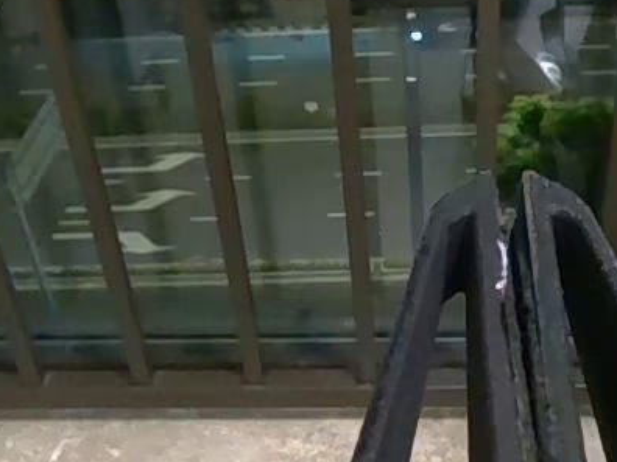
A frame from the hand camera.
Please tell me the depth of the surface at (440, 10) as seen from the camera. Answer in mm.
936 mm
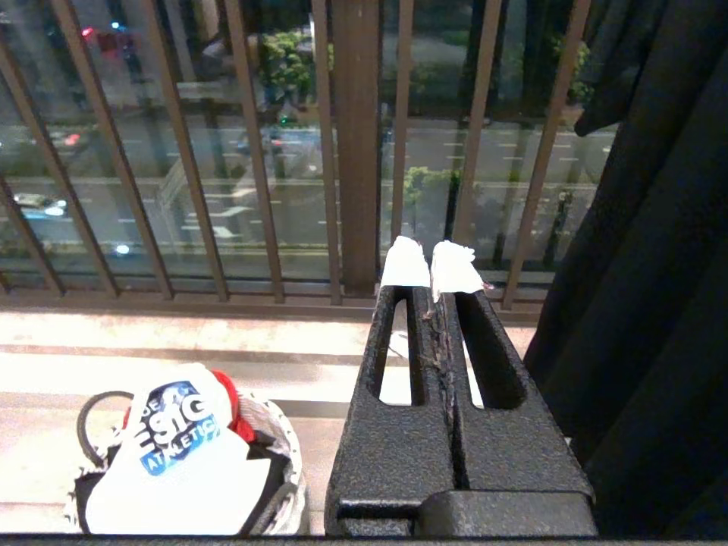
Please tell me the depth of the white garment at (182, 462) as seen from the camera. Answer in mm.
759 mm
